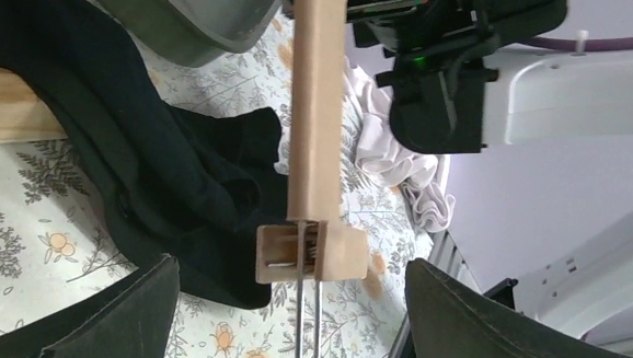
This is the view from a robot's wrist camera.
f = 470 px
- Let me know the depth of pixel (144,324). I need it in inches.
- 4.4 inches
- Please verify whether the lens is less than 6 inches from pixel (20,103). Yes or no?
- No
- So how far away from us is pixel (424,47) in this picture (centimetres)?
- 31.8 centimetres
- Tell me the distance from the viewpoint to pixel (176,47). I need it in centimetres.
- 39.9 centimetres
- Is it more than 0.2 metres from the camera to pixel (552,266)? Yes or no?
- Yes
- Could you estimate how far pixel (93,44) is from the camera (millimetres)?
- 263 millimetres
